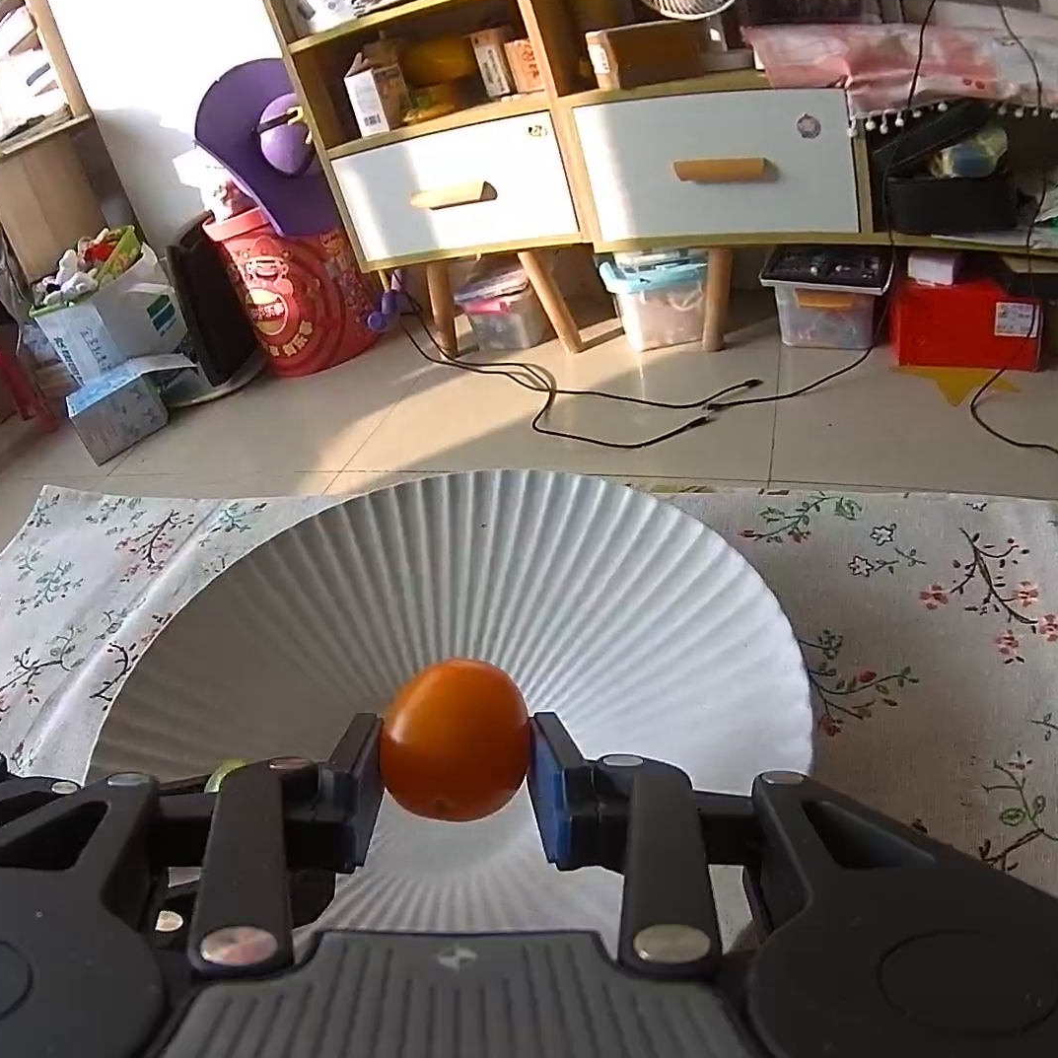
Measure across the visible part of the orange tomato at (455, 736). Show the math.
Physical size: about 2.9 cm
Edges: (455, 659), (455, 820)
Size in the image = 820 - 659 = 161 px
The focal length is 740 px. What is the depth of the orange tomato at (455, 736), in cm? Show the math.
Depth = focal length * physical size / size in the image = 740 * 2.9 / 161 = 13.3 cm
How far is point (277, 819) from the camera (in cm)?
7.9
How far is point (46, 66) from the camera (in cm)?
125.8
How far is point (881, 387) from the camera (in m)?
0.823
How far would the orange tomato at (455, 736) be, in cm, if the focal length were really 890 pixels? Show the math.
Depth = focal length * physical size / size in the image = 890 * 2.9 / 161 = 16.0 cm
